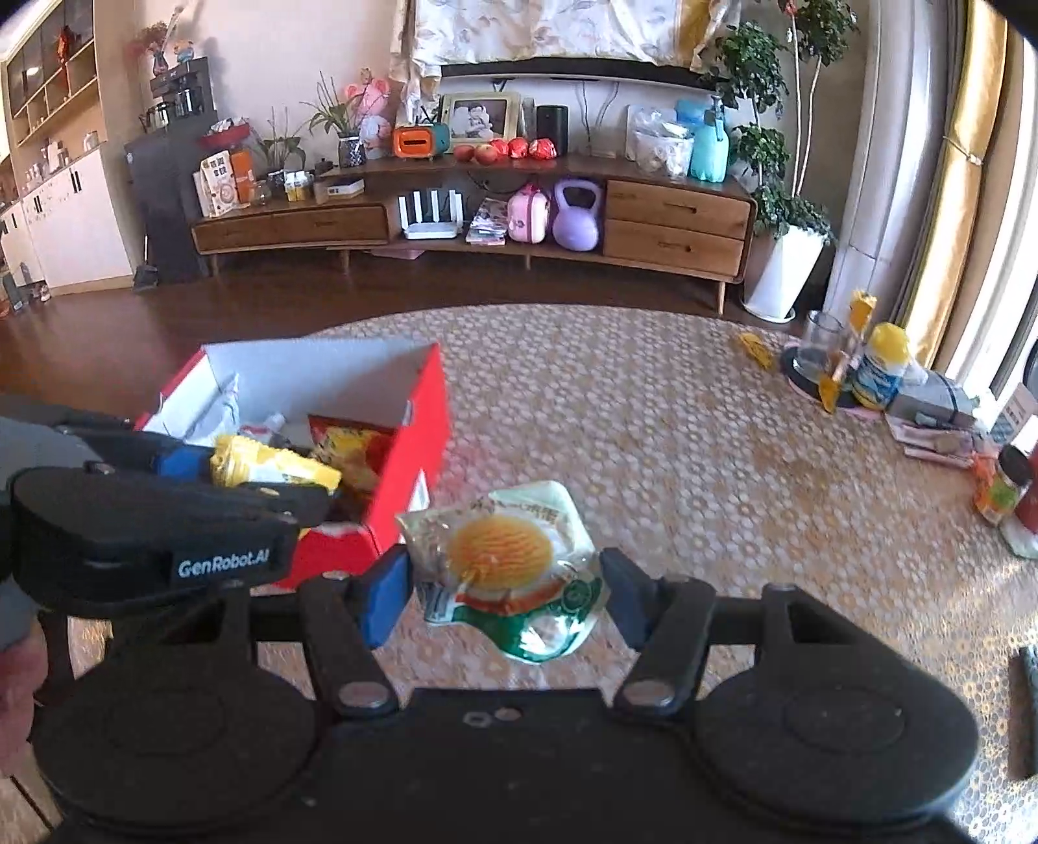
Prompt: which is nearer, the gold patterned cloth located at x=689, y=458 or the tall potted plant located at x=795, y=230
Format: JSON
Response: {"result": "gold patterned cloth"}

Prompt: How wide is the orange round cake where the fingers would close on it in centimetres? Format: JSON
Response: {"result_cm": 2.9}

Prompt: Camera-to-orange round cake range in centimetres? Format: JSON
Response: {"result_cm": 13.0}

